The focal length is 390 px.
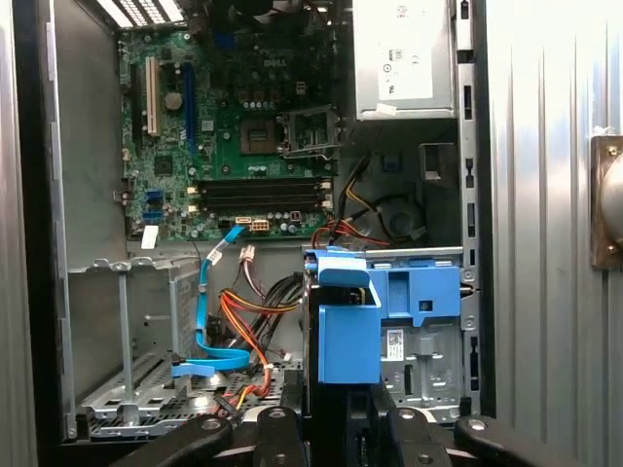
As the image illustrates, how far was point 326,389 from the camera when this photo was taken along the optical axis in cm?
12.4

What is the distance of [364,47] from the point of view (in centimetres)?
30.5

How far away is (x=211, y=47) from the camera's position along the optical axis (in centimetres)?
44.0

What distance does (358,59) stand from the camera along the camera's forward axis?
1.001 feet

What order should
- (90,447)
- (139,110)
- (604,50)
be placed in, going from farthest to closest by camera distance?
1. (604,50)
2. (139,110)
3. (90,447)

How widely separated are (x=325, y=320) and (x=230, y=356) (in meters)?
0.258

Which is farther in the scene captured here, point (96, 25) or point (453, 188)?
point (96, 25)

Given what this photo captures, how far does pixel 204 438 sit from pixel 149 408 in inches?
9.94

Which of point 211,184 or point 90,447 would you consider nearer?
point 90,447

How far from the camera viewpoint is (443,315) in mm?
298

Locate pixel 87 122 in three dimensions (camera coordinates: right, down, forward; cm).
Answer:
(-22.3, -11.6, 37.9)

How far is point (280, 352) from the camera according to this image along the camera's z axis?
1.509ft

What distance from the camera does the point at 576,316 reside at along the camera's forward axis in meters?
0.475

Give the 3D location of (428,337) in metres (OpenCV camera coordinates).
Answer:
(0.093, 0.079, 0.307)

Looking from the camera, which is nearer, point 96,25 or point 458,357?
point 458,357

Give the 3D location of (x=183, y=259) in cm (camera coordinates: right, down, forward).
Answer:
(-12.9, 2.1, 38.5)

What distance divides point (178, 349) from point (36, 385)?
0.105m

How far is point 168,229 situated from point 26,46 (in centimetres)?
21.3

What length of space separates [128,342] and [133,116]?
0.262 metres

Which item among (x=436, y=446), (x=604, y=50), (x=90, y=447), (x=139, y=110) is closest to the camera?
(x=436, y=446)

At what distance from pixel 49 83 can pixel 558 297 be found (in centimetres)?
57.2

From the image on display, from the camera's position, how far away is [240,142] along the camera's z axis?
442 mm

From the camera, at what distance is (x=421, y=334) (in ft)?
1.009
